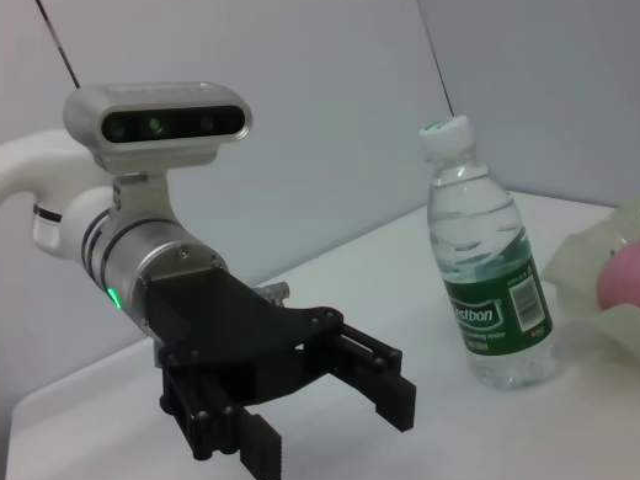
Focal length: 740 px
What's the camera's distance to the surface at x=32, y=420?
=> 74.5 cm
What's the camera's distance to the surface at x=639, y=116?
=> 63.8 cm
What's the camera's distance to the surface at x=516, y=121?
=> 81.2 cm
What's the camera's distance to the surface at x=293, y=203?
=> 89.2 cm
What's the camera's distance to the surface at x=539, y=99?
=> 75.7 cm
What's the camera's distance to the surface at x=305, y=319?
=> 34.5 cm
